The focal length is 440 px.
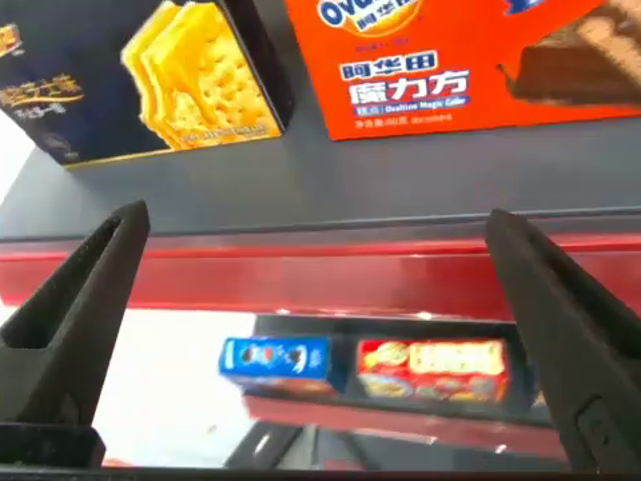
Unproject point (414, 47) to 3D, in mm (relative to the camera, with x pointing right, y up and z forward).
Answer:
(37, 77, 181)

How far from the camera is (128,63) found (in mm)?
193

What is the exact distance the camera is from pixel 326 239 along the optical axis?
202 millimetres

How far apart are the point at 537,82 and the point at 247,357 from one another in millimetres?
408

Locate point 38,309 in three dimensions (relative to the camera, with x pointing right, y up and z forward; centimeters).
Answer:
(-5.6, -1.4, 8.2)

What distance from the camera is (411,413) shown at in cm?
51.4

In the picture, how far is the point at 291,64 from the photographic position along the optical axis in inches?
10.16

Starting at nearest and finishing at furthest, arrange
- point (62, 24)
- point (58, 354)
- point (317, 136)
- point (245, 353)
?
point (58, 354)
point (62, 24)
point (317, 136)
point (245, 353)

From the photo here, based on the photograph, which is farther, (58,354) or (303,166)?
(303,166)

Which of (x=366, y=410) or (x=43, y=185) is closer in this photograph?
(x=43, y=185)

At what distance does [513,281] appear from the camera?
0.116m

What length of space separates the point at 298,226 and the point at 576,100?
128mm

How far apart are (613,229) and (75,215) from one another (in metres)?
0.264

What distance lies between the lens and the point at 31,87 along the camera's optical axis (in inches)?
8.27

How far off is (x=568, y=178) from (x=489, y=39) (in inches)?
2.52

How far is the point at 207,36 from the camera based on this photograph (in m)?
0.179

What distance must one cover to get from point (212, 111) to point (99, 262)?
14.2 centimetres

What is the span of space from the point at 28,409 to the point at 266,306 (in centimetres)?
16.2

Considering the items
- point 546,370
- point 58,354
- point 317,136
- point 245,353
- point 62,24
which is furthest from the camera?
point 245,353

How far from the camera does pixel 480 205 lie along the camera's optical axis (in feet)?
0.626

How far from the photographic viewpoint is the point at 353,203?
0.205 meters

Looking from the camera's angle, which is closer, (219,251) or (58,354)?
(58,354)

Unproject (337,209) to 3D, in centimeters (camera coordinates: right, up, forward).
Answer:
(0.7, 1.4, 20.5)
